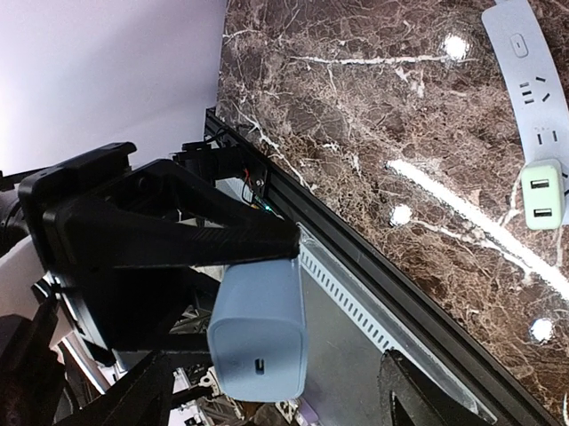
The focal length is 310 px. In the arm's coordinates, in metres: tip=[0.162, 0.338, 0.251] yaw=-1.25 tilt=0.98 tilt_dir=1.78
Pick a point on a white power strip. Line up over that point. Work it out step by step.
White power strip: at (512, 55)
Spot straight below the gripper: (277, 367)
Error right in the image ≈ -0.001 m
Error up in the image ≈ 0.135 m
Image right, in the arm's axes = (cos(yaw), sin(yaw)) = (cos(-1.25), sin(-1.25)) = (0.315, -0.949)
Image up, in the arm's axes = (-sin(yaw), cos(yaw)) = (0.949, 0.315)
Move = error right × image right + error up × image up = -0.001 × (0.315, -0.949) + 0.135 × (0.949, 0.315) = (0.128, 0.043) m
Goal = tip + move = (0.162, 0.338) + (0.128, 0.043) = (0.290, 0.381) m
Distance to move = √(0.128² + 0.043²) = 0.135 m
Lined up before moving (within 0.02 m)? 0.135 ≥ 0.02, so no
